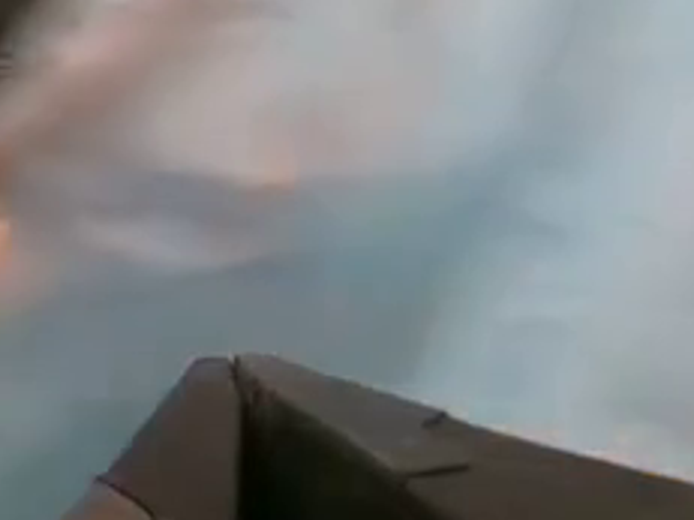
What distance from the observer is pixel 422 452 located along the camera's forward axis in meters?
0.072

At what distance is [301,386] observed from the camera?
0.093 meters

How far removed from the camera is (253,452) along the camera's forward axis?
0.082 metres

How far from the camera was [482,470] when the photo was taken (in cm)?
6.8

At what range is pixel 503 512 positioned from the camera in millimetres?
59
